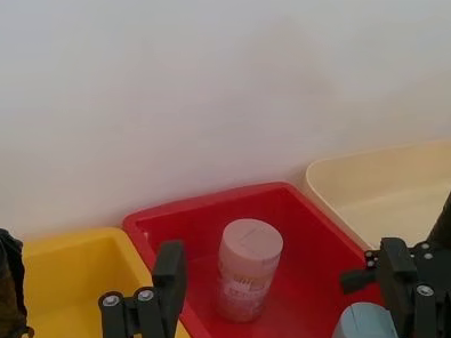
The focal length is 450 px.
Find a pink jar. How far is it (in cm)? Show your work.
Pixel: (251, 246)
Opposite edges: (232, 320), (257, 220)
Size in the image = √((257 − 232)² + (320 − 220)²) = 103 px
Actual size ≈ 9.3 cm
Distance = focal length × actual size ÷ size in the image = 450 × 9.3 ÷ 103 = 40.6 cm
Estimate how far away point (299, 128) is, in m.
0.468
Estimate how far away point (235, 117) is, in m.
0.396
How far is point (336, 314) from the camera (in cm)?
44.8
